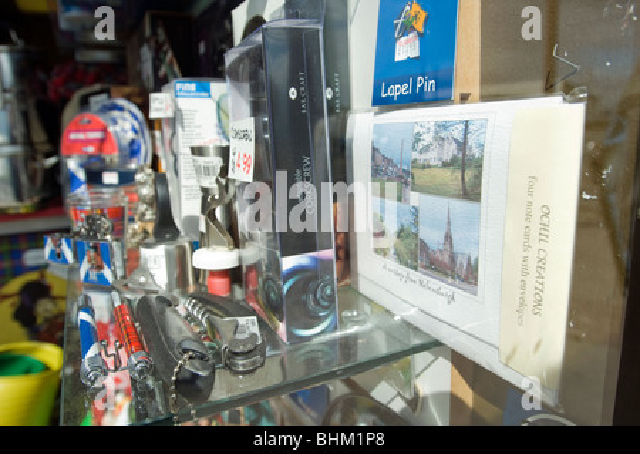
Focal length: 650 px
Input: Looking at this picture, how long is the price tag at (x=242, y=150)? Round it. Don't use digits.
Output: Three centimetres
